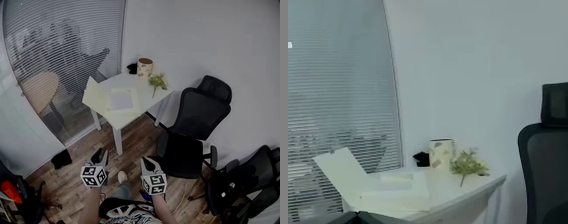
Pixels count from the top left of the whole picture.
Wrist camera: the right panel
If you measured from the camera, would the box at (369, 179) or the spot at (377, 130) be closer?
the box at (369, 179)
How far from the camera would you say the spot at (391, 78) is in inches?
roughly 47.0 in
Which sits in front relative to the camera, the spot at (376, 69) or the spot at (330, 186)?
the spot at (330, 186)
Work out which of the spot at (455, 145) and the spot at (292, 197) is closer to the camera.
the spot at (292, 197)
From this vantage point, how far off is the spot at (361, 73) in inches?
roughly 40.8 in
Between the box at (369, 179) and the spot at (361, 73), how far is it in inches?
roughly 29.1 in
